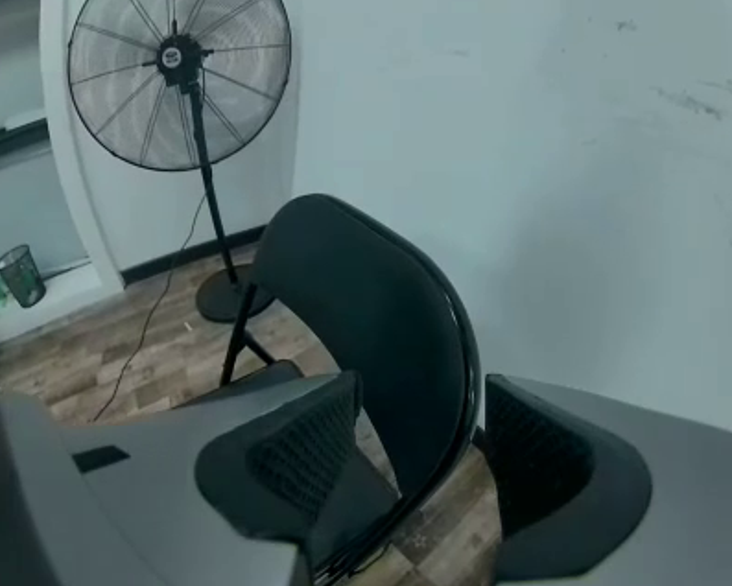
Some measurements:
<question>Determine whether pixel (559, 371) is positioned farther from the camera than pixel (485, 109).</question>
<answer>Yes.</answer>
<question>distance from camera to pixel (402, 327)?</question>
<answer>27.4 centimeters.</answer>
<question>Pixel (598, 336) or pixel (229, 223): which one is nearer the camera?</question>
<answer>Pixel (598, 336).</answer>
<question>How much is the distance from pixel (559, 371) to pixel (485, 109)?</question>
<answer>52.9 centimeters.</answer>
